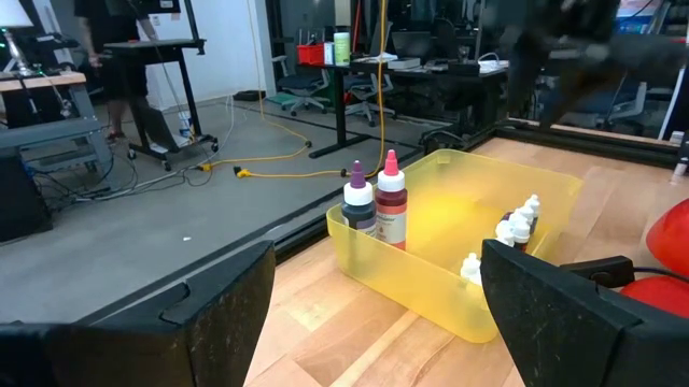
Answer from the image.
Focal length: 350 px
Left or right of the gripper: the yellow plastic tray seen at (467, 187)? Right.
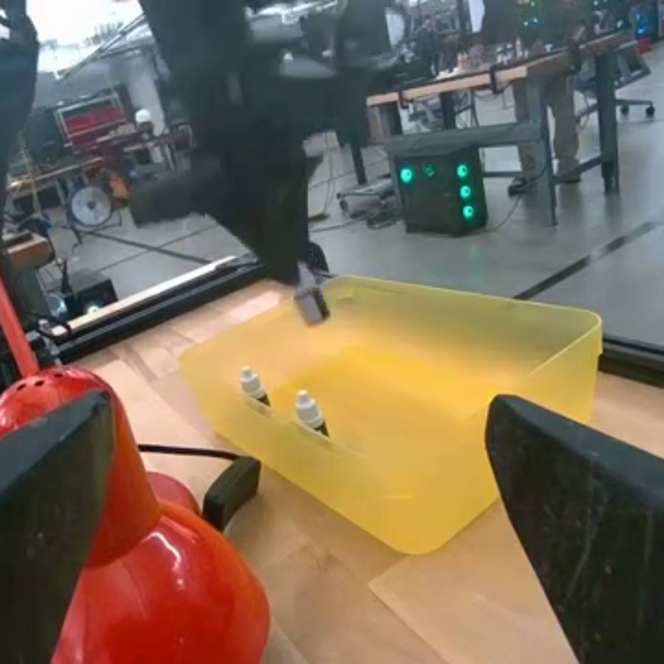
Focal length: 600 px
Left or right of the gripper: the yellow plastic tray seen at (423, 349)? Right.
